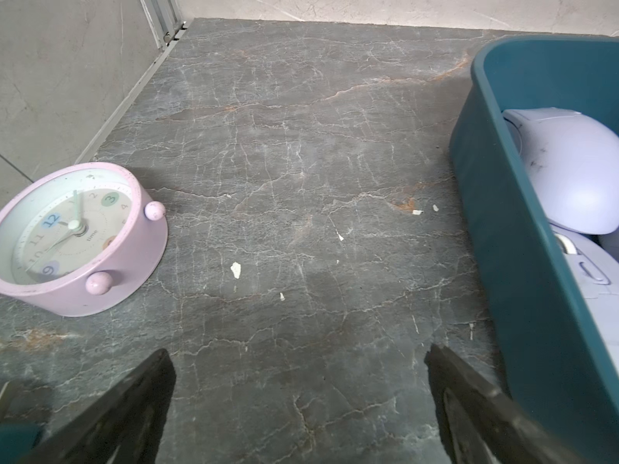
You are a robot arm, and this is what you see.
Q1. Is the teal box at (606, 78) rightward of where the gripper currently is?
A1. Yep.

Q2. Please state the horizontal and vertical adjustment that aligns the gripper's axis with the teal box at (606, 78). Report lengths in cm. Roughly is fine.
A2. Move 22 centimeters right and 9 centimeters up.

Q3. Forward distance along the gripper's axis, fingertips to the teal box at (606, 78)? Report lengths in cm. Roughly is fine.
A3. 14 centimeters from the fingertips.

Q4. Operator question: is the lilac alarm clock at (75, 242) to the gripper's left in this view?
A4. Yep.

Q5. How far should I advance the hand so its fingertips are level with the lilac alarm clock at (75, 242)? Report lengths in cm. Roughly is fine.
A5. About 7 centimeters.

